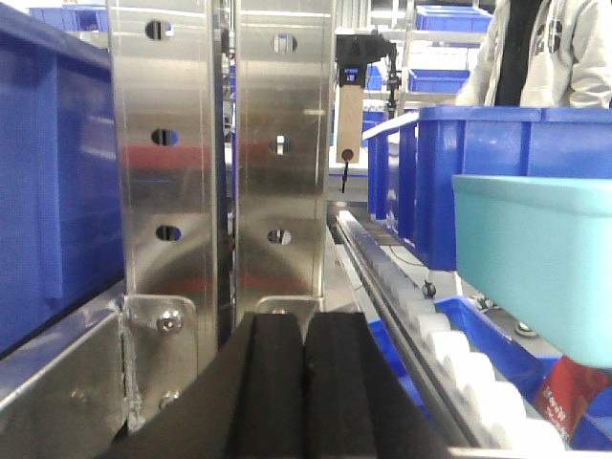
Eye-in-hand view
less depth (the white roller track located at [449, 359] vs point [414, 444]): point [414, 444]
camera range to point [40, 76] (centimeters): 25
point [46, 344] distance from lens (centimeters): 24
d_depth(point [203, 282], point [203, 412]) (centimeters): 17
camera range to point [79, 170] (centimeters): 28
